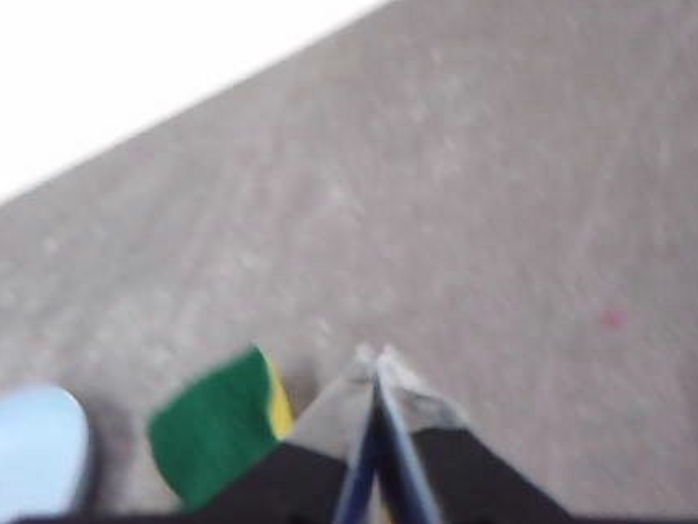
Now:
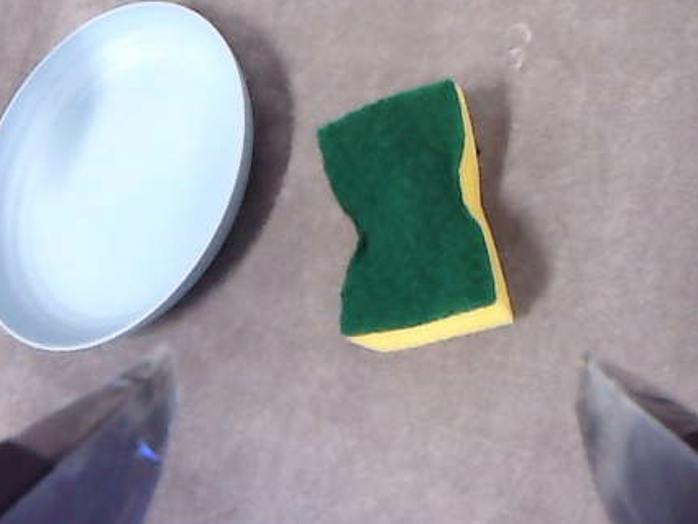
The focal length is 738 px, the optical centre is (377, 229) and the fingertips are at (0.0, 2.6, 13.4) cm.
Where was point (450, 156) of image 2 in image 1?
[256, 396]
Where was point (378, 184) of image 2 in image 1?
[197, 441]
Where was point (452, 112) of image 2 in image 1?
[257, 362]
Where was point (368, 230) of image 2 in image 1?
[188, 485]
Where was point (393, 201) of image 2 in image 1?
[209, 448]
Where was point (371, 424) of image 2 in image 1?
out of view
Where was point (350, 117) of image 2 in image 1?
[175, 400]
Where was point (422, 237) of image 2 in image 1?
[233, 459]
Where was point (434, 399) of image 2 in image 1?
out of view
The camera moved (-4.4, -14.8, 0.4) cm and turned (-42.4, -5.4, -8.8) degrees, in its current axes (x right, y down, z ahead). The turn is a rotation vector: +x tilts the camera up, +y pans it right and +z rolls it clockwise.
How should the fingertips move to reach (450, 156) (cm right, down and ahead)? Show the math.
Same point in image 1: (256, 396)
Lens distortion: small
With the camera's turn undone = (256, 396) rotated by (42.4, 5.4, 8.8) degrees = (339, -206)
Shift in y = -206 - 156 = -362 px
Pixels from centre = -206 - 229 = -435 px
Depth = (focal length * move down - pixels from centre * move ahead) / shift = (738 * (-14.8) - (-435) * 0.4) / (-362) = (-10922.4 - (-174)) / (-362) = -10748.4 / (-362) = 29.7 cm
Right of the camera = (x - centre x) * depth / focal length = (450 - 377) * 29.7 / 738 = 2.9 cm
Down from the camera = (y - centre y) * depth / focal length = (156 - 229) * 29.7 / 738 = -2.9 cm
From the fingertips = (right, down, depth) - fingertips = (2.9, -2.9, 29.7) - (0.0, 2.6, 13.4) = (2.9, -5.5, 16.3) cm
Would closing now pinch that exact spot? no
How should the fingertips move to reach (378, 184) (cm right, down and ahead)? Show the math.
Same point in image 1: (197, 441)
Lens distortion: small
With the camera's turn undone = (197, 441) rotated by (42.4, 5.4, 8.8) degrees = (274, -162)
Shift in y = -162 - 184 = -346 px
Pixels from centre = -162 - 229 = -391 px
Depth = (focal length * move down - pixels from centre * move ahead) / shift = (738 * (-14.8) - (-391) * 0.4) / (-346) = (-10922.4 - (-156.4)) / (-346) = -10766 / (-346) = 31.1 cm
Right of the camera = (x - centre x) * depth / focal length = (378 - 377) * 31.1 / 738 = 0.0 cm
Down from the camera = (y - centre y) * depth / focal length = (184 - 229) * 31.1 / 738 = -1.9 cm
From the fingertips = (right, down, depth) - fingertips = (0.0, -1.9, 31.1) - (0.0, 2.6, 13.4) = (0.0, -4.5, 17.7) cm
Would closing now pinch that exact spot? no
